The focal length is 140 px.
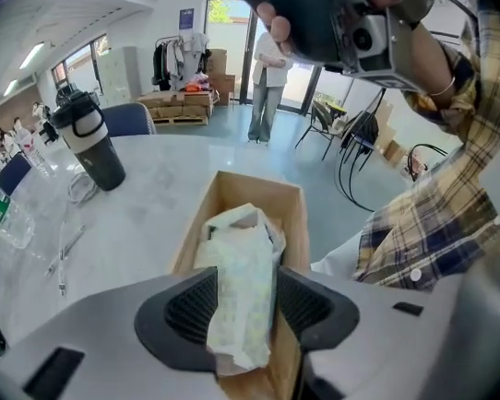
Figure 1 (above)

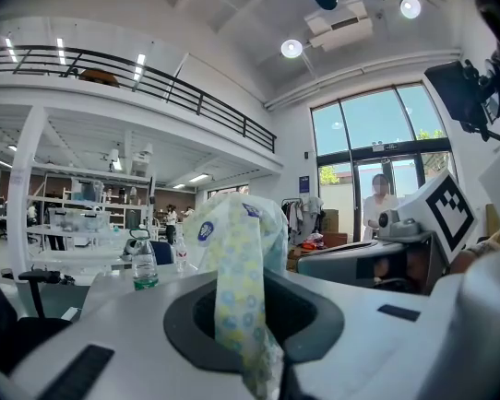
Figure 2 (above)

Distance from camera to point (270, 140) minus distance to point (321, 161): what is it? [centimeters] That's about 69 centimetres.
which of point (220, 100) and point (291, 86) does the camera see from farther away Point (291, 86) is more distant.
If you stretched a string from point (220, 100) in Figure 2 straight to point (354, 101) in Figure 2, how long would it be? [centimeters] They're about 361 centimetres apart.
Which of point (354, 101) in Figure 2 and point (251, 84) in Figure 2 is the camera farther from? The farther one is point (251, 84) in Figure 2.
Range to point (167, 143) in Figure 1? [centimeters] Depth: 35 centimetres.
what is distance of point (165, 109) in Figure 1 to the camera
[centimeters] The depth is 181 centimetres.
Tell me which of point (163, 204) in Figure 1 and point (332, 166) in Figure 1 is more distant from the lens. Point (332, 166) in Figure 1, I'd say.
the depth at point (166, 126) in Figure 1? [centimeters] Around 193 centimetres.
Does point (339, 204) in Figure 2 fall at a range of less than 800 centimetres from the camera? yes
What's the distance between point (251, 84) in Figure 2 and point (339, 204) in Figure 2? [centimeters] I'd say 425 centimetres.
